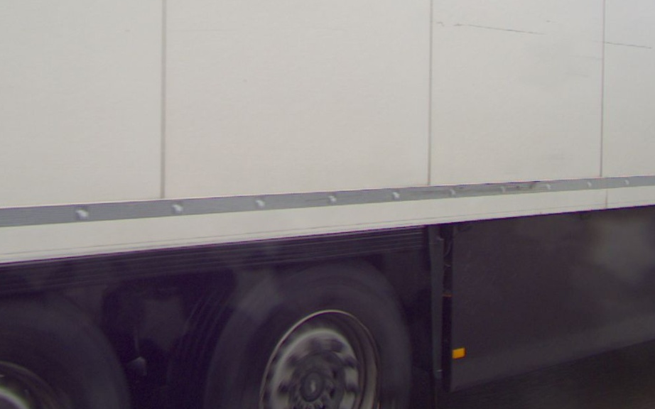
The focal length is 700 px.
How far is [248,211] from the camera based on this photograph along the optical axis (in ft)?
7.73

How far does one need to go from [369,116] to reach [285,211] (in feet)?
1.75

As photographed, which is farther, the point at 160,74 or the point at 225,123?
the point at 225,123

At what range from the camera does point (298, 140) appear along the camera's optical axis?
247 centimetres

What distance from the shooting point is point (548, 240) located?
370 centimetres

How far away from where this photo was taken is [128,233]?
2.10 metres

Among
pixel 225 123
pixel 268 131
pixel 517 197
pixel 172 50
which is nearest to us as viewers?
pixel 172 50

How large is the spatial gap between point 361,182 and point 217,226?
2.20 ft

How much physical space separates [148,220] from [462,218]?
156 cm

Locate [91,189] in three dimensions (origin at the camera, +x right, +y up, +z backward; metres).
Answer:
(-0.69, 0.04, -1.99)

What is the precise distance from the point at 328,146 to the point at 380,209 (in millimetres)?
342

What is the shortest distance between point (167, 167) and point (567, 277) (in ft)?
6.39

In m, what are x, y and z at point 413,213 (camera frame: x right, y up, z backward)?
(0.34, -0.03, -2.92)

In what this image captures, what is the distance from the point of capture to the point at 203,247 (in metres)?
2.28

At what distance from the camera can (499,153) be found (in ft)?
10.8

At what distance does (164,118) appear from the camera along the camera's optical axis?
6.98ft

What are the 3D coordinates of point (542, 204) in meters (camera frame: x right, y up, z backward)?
(0.92, 0.01, -3.30)

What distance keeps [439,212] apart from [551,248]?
824 millimetres

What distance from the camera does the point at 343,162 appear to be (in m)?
2.71

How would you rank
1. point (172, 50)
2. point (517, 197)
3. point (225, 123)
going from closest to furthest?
1. point (172, 50)
2. point (225, 123)
3. point (517, 197)

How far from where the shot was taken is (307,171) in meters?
2.47

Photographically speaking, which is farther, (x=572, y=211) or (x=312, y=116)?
(x=572, y=211)
